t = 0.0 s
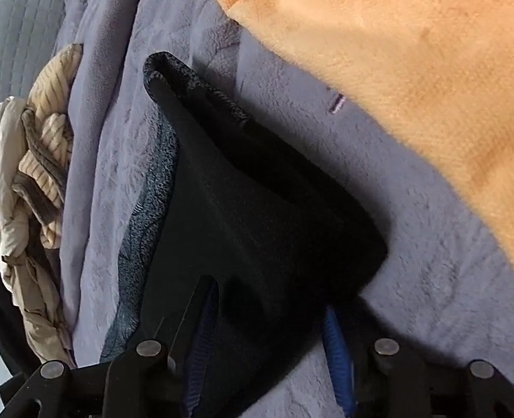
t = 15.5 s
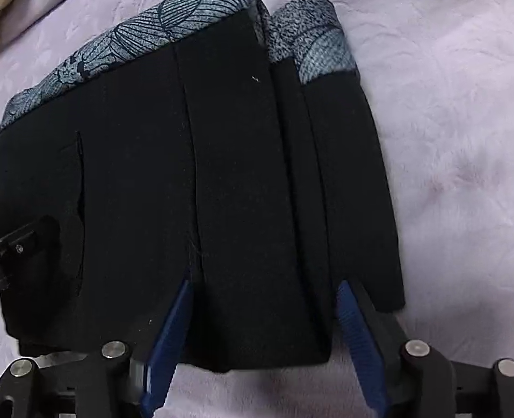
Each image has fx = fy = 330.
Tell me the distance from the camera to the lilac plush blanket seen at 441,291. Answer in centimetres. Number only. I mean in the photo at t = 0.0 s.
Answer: 7.5
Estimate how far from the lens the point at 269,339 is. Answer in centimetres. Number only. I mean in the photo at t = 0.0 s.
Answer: 11.7
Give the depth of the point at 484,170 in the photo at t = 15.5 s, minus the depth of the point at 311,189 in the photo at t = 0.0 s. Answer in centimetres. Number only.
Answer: 2.4
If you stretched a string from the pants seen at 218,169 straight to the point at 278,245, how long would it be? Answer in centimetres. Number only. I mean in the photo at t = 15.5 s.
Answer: 4.0
